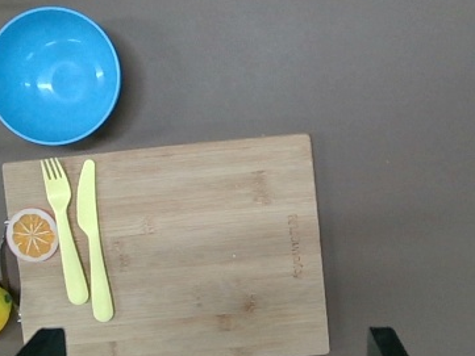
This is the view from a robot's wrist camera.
How far away from the fingertips is the orange located at x=30, y=229? [inches]
=> 17.2 inches
How far away from the fingertips is the board located at x=209, y=225? [inches]
=> 14.8 inches
